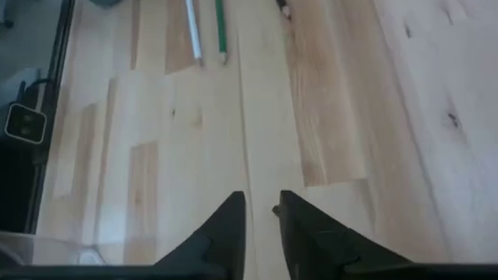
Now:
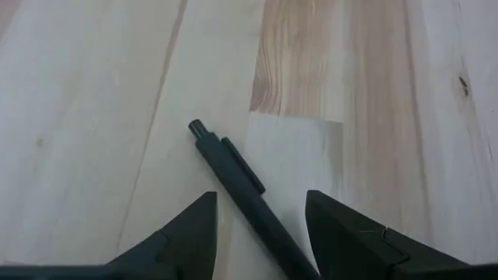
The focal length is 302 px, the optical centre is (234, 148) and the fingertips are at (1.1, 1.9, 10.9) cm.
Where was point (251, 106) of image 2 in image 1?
[305, 183]
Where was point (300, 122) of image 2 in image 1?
[339, 185]
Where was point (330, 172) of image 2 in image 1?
[367, 216]
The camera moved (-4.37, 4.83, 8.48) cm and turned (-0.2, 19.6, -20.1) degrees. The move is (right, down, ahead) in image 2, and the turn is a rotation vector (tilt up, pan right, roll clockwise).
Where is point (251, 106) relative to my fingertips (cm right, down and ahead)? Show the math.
Match in image 1: (305, 183)
Lens distortion: small
With the camera's turn undone = (305, 183) rotated by (0.2, -19.6, 20.1) degrees = (186, 185)
Parallax in y = 185 − 106 = 79 px
Pixels from centre = 185 − 148 = 37 px
Depth = (focal length × move down − pixels from centre × move ahead) ÷ parallax = (302 × 4.83 − 37 × 8.48) ÷ 79 = (1458.66 − 313.76) ÷ 79 = 1144.9 ÷ 79 = 14.5 cm
Right of the camera = (x − centre x) × depth ÷ focal length = (251 − 234) × 14.5 ÷ 302 = 0.8 cm
Down from the camera = (y − centre y) × depth ÷ focal length = (106 − 148) × 14.5 ÷ 302 = -2.0 cm
From the fingertips = (right, down, depth) − fingertips = (0.8, -2.0, 14.5) − (1.1, 1.9, 10.9) = (-0.3, -3.9, 3.6) cm
Would the fingertips close on that exact spot? no
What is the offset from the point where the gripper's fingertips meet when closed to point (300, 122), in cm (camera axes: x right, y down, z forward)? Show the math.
Match in image 1: (339, 185)
Lens distortion: small
With the camera's turn undone = (339, 185) rotated by (0.2, -19.6, 20.1) degrees = (216, 197)
Parallax in x = 216 − 300 = -84 px
Pixels from centre = 216 − 234 = -18 px
Depth = (focal length × move right − pixels from centre × move ahead) ÷ parallax = (302 × (-4.37) − (-18) × 8.48) ÷ (-84) = (-1319.74 − (-152.64)) ÷ (-84) = -1167.1 ÷ (-84) = 13.9 cm
Right of the camera = (x − centre x) × depth ÷ focal length = (300 − 234) × 13.9 ÷ 302 = 3.0 cm
Down from the camera = (y − centre y) × depth ÷ focal length = (122 − 148) × 13.9 ÷ 302 = -1.2 cm
From the fingertips = (right, down, depth) − fingertips = (3.0, -1.2, 13.9) − (1.1, 1.9, 10.9) = (1.9, -3.1, 3.0) cm
Would the fingertips close on that exact spot? no
